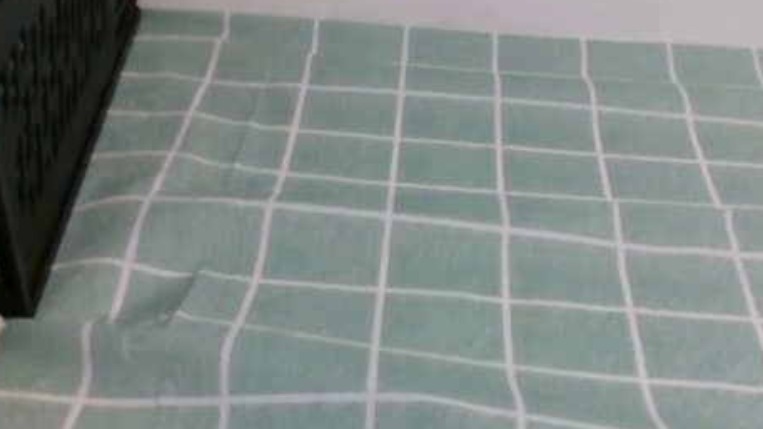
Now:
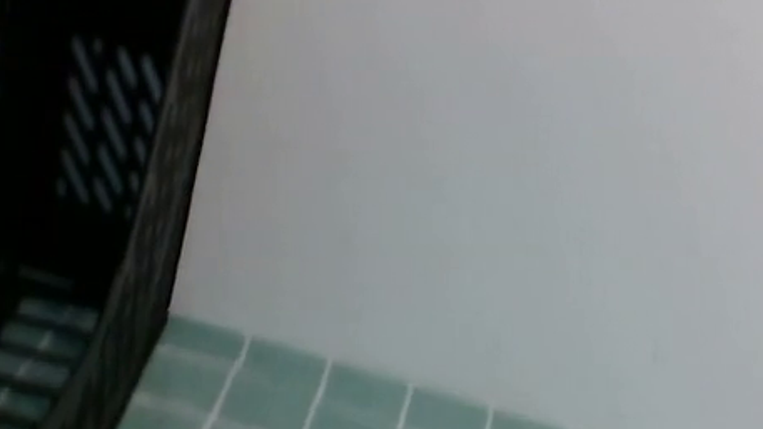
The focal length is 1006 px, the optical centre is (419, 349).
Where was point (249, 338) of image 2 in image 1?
[228, 14]
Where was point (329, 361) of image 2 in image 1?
[317, 20]
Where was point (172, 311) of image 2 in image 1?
[142, 4]
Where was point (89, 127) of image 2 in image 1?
out of view
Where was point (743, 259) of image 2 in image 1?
out of view
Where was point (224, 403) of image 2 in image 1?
[218, 65]
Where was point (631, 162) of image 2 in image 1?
out of view
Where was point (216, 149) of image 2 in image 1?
out of view
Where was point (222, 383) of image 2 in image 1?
[212, 51]
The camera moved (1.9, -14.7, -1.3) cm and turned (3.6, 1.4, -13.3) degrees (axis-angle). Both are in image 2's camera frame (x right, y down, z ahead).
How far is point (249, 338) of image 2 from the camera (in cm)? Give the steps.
In image 1: (228, 14)
Lens distortion: small
With the camera's turn undone = (228, 14) rotated by (-3.6, -1.4, 13.3) degrees = (281, 44)
Disparity in y = 44 - 338 = -294 px
Pixels from centre = 44 - 349 = -305 px
Depth = (focal length × move down - pixels from centre × move ahead) / disparity = (1006 × (-14.7) - (-305) × (-1.3)) / (-294) = (-14788.2 - 396.5) / (-294) = -15184.7 / (-294) = 51.6 cm
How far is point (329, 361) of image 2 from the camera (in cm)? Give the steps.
In image 1: (317, 20)
Lens distortion: small
With the camera's turn undone = (317, 20) rotated by (-3.6, -1.4, 13.3) degrees = (364, 71)
Disparity in y = 71 - 361 = -290 px
Pixels from centre = 71 - 349 = -278 px
Depth = (focal length × move down - pixels from centre × move ahead) / disparity = (1006 × (-14.7) - (-278) × (-1.3)) / (-290) = (-14788.2 - 361.4) / (-290) = -15149.6 / (-290) = 52.2 cm
